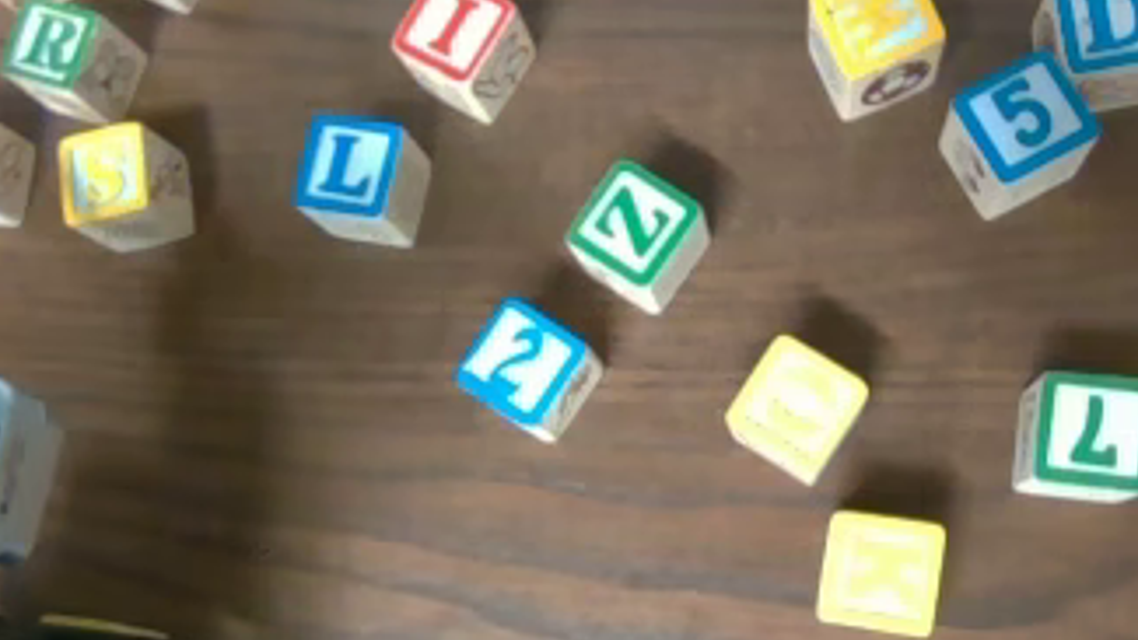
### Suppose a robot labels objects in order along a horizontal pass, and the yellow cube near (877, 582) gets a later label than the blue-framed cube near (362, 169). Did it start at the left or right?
left

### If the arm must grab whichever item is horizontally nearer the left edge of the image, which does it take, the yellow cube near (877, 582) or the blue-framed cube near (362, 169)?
the blue-framed cube

